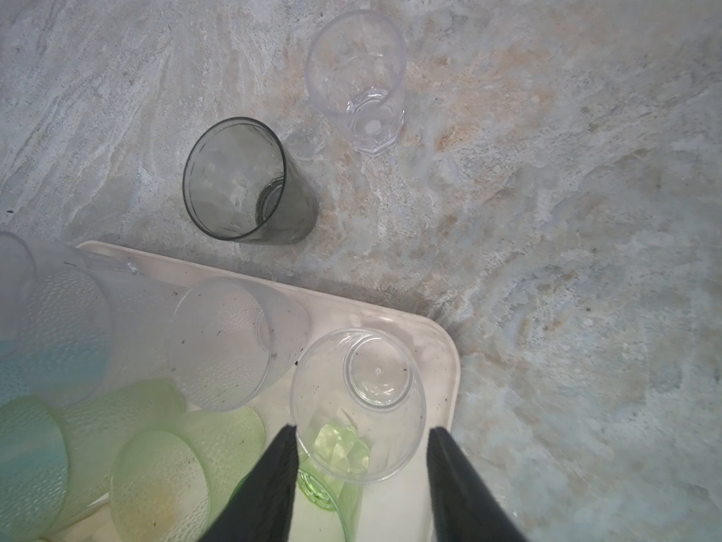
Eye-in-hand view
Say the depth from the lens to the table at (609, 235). 20.9 centimeters.
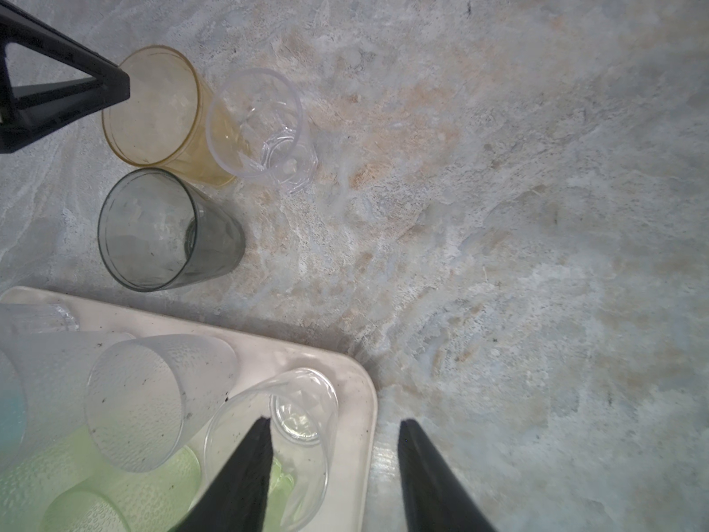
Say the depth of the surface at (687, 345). 20.9 centimeters.
